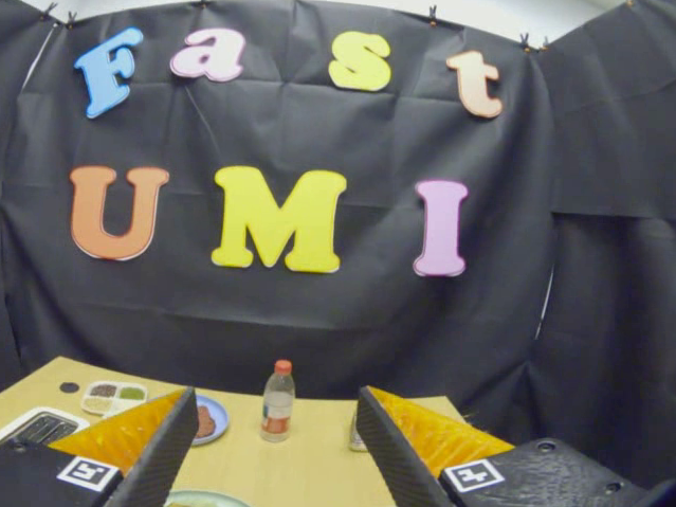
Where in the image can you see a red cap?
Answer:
(284, 367)
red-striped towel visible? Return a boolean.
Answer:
false
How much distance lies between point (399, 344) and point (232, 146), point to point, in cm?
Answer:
81.6
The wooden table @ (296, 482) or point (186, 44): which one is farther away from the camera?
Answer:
point (186, 44)
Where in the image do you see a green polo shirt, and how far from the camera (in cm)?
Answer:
not in frame
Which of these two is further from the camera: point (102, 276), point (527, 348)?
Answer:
point (527, 348)
